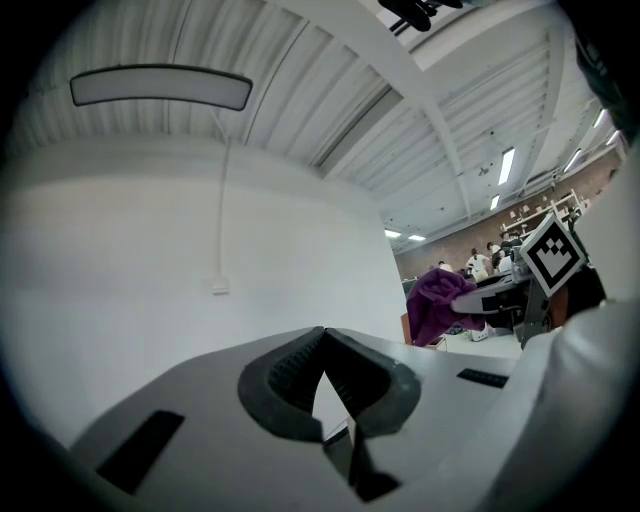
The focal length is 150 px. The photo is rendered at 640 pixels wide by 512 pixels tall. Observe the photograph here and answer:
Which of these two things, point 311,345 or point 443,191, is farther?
point 443,191

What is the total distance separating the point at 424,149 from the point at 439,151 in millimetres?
276

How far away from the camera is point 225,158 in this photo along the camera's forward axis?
3.196ft

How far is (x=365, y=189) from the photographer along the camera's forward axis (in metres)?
2.137

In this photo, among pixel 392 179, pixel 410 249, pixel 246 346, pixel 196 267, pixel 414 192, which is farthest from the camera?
pixel 410 249

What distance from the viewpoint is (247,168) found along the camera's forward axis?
106.7 centimetres

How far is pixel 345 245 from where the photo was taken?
1.429m

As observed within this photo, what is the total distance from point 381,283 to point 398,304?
15.59 inches

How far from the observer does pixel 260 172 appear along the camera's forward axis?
113.3cm

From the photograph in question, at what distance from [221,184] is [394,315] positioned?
2.040m

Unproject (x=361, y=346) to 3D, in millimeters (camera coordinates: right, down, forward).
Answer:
(23, 55, 78)

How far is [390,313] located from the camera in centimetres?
149.7

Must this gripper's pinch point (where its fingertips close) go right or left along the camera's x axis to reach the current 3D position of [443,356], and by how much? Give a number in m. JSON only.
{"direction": "right", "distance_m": 0.055}

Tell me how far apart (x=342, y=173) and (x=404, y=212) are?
2136 mm

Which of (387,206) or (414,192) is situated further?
(387,206)

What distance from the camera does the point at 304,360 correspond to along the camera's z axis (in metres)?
0.079

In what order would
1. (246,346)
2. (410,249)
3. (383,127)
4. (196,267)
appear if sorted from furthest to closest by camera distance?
(410,249) → (383,127) → (196,267) → (246,346)

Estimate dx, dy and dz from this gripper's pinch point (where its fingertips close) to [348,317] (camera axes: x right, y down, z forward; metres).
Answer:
(0.211, 0.476, 1.053)

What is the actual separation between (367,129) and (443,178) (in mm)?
2037

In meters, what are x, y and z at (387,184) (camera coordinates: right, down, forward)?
(1.032, -1.073, 2.140)

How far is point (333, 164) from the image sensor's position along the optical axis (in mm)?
1426

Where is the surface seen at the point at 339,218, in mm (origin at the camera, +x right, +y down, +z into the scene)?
(183, -352, 1517)

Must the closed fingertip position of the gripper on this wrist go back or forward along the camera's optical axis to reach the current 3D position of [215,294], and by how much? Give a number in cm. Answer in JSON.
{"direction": "forward", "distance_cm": 59.3}

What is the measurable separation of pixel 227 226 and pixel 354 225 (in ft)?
4.067

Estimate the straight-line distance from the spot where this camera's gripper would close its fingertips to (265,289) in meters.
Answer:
0.860

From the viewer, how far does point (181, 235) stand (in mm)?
674

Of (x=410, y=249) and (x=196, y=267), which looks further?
(x=410, y=249)
